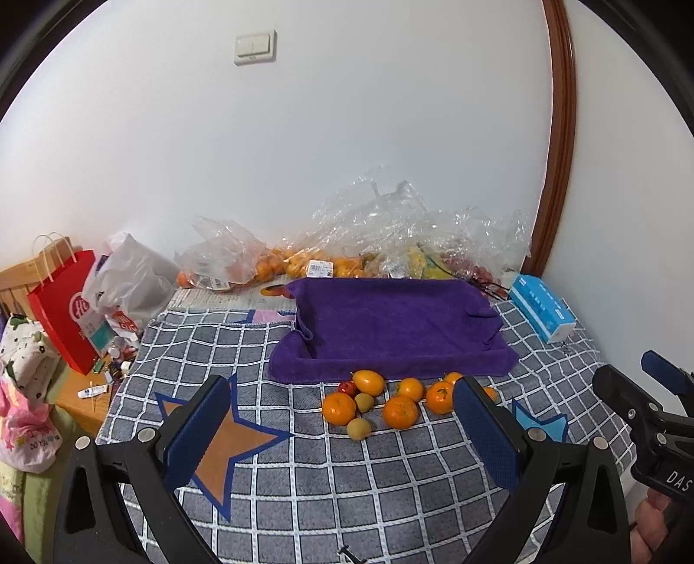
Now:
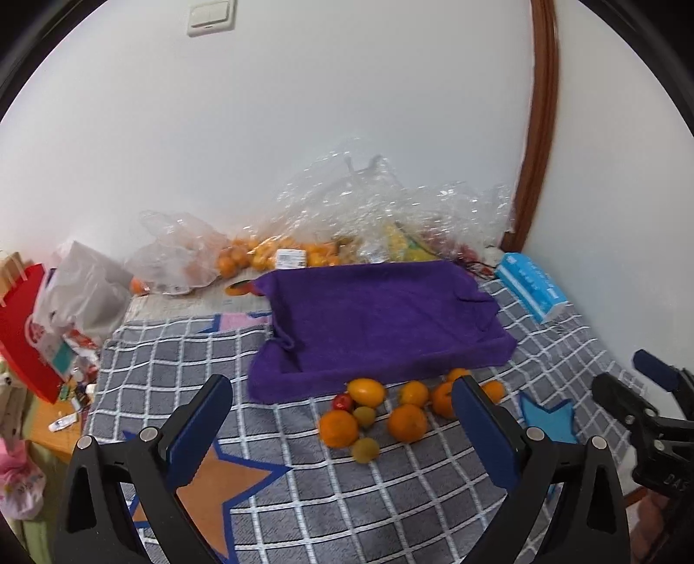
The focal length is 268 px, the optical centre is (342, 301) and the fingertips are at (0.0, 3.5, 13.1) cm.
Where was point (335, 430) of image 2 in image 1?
[336, 409]
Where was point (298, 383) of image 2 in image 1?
[310, 367]
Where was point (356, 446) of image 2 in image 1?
[352, 425]
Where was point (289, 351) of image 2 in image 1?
[308, 343]
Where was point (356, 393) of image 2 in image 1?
[360, 382]
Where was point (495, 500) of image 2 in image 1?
[472, 494]
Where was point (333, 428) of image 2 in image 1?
[334, 406]
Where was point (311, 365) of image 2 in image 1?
[325, 356]
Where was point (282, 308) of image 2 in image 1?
[307, 308]
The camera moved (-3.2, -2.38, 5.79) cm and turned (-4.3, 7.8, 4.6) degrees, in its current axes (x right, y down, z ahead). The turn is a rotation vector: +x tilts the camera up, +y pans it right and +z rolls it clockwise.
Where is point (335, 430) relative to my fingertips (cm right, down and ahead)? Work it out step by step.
In image 1: (336, 409)
Lens distortion: too large to triangulate
Depth ≈ 24.0 cm
Right of the camera ≈ -0.6 cm
Down from the camera ≈ 12.6 cm
From the fingertips = (right, down, depth) - fingertips = (-0.6, 12.6, 24.0) - (0.0, 3.5, 13.1) = (-0.6, 9.1, 10.9) cm
Between the fingers? no
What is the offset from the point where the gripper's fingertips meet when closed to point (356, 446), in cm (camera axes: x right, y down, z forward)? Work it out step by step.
In image 1: (352, 425)
Lens distortion: too large to triangulate
Depth ≈ 23.3 cm
Right of the camera ≈ 1.4 cm
Down from the camera ≈ 14.1 cm
From the fingertips = (right, down, depth) - fingertips = (1.4, 14.1, 23.3) - (0.0, 3.5, 13.1) = (1.4, 10.6, 10.2) cm
Between the fingers? no
